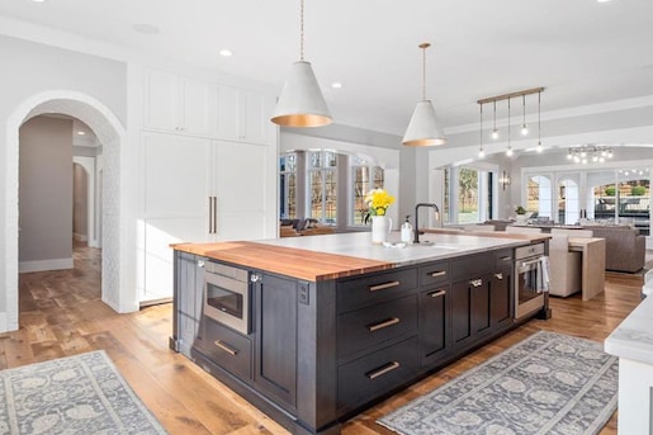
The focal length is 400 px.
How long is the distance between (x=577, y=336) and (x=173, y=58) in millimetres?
4964

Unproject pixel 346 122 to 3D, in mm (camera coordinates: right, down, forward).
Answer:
(362, -1737, 7147)

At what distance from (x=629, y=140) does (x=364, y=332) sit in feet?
20.2

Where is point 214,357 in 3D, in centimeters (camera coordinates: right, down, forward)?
(-75, 93, 267)

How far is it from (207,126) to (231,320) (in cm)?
305

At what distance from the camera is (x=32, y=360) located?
9.57ft

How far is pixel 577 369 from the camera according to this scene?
2.92 metres

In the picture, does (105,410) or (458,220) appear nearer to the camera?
(105,410)

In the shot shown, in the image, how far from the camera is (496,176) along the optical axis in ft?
42.0

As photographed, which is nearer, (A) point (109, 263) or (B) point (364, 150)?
(A) point (109, 263)

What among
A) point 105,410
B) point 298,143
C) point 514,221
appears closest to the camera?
point 105,410

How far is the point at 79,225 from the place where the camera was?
426 inches

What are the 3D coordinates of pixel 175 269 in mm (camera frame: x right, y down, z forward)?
(-1167, 397, 3040)

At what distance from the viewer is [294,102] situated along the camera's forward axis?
8.40 feet

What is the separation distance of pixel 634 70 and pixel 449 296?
4232 mm

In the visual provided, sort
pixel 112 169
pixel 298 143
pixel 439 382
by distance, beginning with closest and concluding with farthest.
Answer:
pixel 439 382, pixel 112 169, pixel 298 143

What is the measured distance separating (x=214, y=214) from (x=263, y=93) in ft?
5.91

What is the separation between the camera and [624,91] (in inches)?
224

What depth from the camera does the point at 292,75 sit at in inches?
104

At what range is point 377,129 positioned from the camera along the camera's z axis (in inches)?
304

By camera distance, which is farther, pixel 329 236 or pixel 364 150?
pixel 364 150

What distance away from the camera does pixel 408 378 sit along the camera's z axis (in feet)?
8.21

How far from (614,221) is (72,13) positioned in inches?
515
